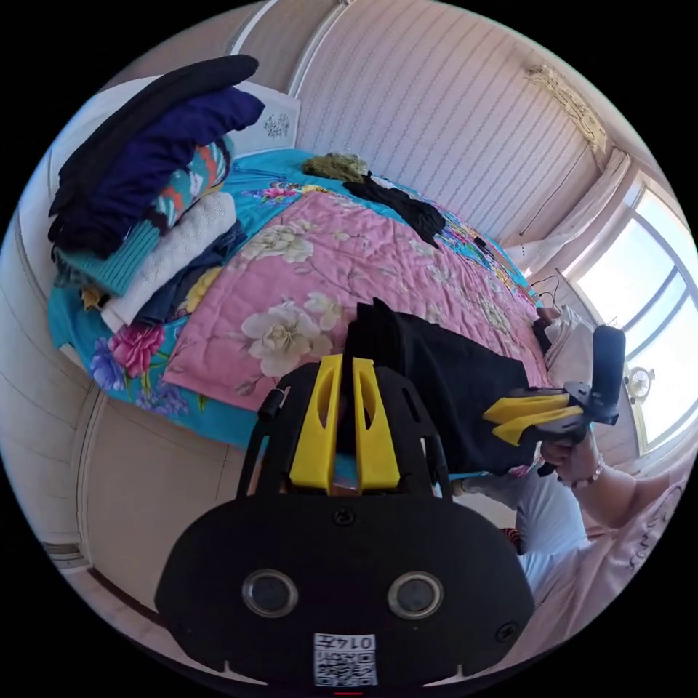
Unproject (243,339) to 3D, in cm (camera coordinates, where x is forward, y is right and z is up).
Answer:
(35.8, -21.0, 2.9)

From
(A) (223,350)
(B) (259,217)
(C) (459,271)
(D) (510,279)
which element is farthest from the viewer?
(D) (510,279)

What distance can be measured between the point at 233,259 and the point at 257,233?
0.19 metres

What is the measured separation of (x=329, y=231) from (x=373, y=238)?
0.596 feet

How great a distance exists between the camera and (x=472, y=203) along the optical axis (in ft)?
6.19

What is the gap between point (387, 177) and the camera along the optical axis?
1.82m

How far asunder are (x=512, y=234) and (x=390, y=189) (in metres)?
2.14

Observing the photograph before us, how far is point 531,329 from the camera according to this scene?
3.310ft

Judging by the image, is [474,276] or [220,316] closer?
[220,316]

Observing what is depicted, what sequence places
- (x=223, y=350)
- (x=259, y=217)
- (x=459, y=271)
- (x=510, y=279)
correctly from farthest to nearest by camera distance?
(x=510, y=279), (x=459, y=271), (x=259, y=217), (x=223, y=350)

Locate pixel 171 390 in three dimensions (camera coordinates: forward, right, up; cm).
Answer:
(27.6, -32.8, -6.4)

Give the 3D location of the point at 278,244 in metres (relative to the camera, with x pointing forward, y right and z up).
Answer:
(0.539, -0.225, 0.333)

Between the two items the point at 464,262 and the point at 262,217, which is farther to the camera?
the point at 464,262

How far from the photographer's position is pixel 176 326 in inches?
12.65

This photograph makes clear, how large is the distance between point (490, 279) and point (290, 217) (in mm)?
1184

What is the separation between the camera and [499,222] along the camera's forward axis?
6.586 ft

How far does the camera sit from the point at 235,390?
31.9 centimetres

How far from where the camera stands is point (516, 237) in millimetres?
2087

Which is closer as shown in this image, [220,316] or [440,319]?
[220,316]

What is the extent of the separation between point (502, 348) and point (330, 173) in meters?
1.54

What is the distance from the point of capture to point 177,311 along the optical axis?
33.5 centimetres

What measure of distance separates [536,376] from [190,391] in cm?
123.7

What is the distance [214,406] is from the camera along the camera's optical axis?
0.31 meters
